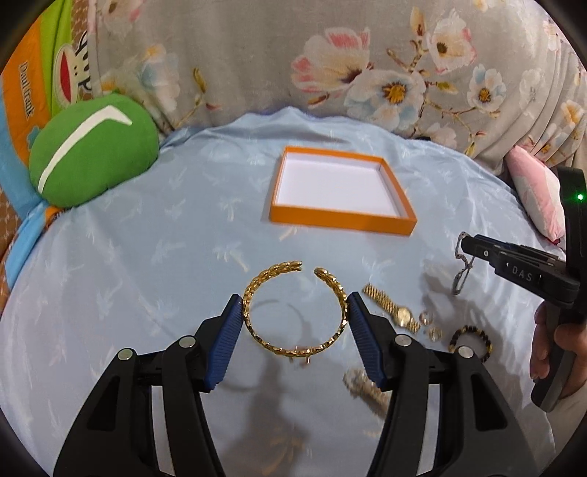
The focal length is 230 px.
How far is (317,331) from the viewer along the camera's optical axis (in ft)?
0.652

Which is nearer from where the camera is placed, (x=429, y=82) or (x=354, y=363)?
(x=354, y=363)

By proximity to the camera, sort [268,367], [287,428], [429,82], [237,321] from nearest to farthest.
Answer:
[237,321], [287,428], [268,367], [429,82]

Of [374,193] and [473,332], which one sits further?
[374,193]

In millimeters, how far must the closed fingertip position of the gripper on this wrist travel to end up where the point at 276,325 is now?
86

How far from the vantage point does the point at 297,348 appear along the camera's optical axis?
0.185 m

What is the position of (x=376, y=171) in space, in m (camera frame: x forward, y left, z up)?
(0.442, -0.176, 0.142)

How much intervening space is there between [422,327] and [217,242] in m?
0.262

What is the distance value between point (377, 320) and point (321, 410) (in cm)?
12.2

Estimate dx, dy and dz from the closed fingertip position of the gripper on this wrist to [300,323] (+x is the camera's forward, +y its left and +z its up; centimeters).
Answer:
(7.3, -0.7, -4.7)

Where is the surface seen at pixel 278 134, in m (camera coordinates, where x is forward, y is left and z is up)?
(0.463, 0.033, 0.230)

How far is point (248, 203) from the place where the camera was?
33.7cm

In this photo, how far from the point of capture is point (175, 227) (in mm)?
287

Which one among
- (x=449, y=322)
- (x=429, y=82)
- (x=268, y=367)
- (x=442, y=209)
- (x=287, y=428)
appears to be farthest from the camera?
(x=429, y=82)

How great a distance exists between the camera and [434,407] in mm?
134

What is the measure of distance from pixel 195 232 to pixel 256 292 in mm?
126

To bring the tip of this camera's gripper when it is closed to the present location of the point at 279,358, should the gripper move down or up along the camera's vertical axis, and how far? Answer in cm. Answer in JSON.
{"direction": "down", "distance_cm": 7.0}

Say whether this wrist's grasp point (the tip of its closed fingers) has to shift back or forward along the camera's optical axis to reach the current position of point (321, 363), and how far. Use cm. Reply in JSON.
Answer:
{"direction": "forward", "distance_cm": 4.5}

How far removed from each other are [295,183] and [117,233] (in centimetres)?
30.6

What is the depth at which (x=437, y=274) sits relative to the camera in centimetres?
25.5

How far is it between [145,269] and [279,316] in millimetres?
172

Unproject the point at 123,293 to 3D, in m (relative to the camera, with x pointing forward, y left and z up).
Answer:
(0.201, 0.197, -0.064)

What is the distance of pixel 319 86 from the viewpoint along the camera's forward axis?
444 mm

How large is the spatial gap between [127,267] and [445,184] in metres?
0.612

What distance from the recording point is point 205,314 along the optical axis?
201mm

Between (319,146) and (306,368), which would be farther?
(319,146)

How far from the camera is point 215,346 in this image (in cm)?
7.1
